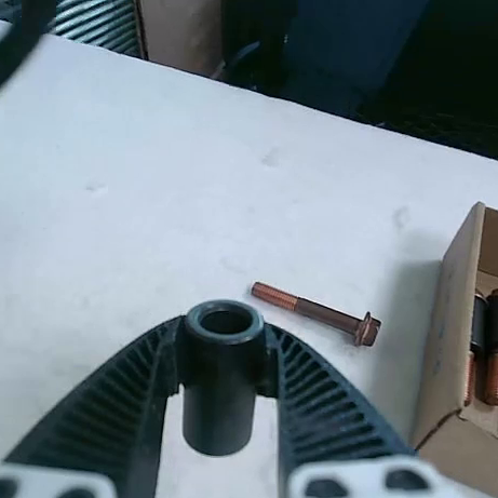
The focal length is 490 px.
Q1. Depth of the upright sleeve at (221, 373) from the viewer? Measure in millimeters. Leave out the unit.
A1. 121

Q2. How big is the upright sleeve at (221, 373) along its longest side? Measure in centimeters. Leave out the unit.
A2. 4.3

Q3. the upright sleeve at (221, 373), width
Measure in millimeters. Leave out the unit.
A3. 21

